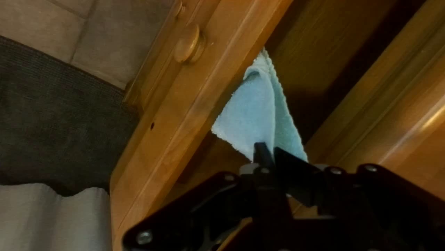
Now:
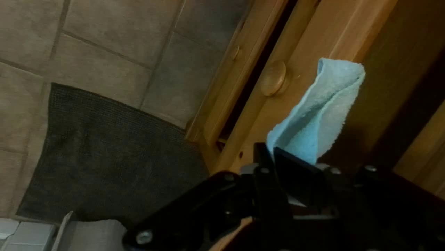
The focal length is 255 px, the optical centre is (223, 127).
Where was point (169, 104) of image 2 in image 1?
[106, 61]
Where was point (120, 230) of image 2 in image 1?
[49, 195]
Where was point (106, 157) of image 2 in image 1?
[30, 115]
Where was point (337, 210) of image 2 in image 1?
on the gripper
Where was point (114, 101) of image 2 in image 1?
[36, 52]
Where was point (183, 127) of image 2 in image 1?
[123, 88]
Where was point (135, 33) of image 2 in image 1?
out of view
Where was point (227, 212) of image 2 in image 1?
on the gripper
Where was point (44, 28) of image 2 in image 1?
out of view
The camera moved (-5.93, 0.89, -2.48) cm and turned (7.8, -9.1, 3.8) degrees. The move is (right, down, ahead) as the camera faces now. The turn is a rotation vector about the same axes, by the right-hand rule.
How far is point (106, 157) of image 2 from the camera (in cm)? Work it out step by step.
Match in image 1: (30, 115)
Lens distortion: small
With the camera's turn undone = (30, 115) rotated by (-7.8, 9.1, -3.8) degrees = (87, 160)
Parallax in x = 87 - 106 = -19 px
Pixels from centre = 87 - 223 = -136 px
Depth = (focal length * move right - pixels from centre * move ahead) / parallax = (255 * (-5.93) - (-136) * (-2.48)) / (-19) = (-1512.15 - 337.28) / (-19) = -1849.43 / (-19) = 97.3 cm
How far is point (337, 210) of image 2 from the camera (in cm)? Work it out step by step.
Match in image 1: it moves with the camera, so can't triangulate
Depth: about 9.1 cm
